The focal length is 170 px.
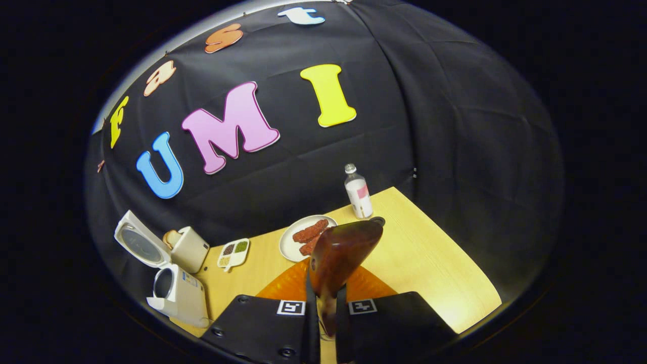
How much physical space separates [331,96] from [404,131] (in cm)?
39.7

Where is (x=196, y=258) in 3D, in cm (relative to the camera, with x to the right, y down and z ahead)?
(-56.1, 36.0, 48.2)

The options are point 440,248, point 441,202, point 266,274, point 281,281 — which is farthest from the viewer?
point 441,202

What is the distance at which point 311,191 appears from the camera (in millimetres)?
688

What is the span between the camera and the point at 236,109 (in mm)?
490

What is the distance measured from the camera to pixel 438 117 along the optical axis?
0.52m

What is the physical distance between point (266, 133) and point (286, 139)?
83 mm

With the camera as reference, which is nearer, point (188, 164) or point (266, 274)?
point (266, 274)

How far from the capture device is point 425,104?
540 mm

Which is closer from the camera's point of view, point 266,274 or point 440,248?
point 440,248

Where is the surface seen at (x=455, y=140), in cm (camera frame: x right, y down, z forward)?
(54.9, -21.4, 48.6)

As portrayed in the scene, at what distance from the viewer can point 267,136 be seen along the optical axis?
56.4 centimetres

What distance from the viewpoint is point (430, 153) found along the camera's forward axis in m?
0.66

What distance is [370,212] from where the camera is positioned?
0.50 m

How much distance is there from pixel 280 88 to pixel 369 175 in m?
0.57

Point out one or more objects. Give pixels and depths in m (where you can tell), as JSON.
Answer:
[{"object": "toaster", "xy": [188, 247]}, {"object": "wooden spoon", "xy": [341, 250], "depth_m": 0.066}, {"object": "rice cooker", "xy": [174, 296]}]

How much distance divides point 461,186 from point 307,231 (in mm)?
695

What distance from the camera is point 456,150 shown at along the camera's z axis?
50.3cm
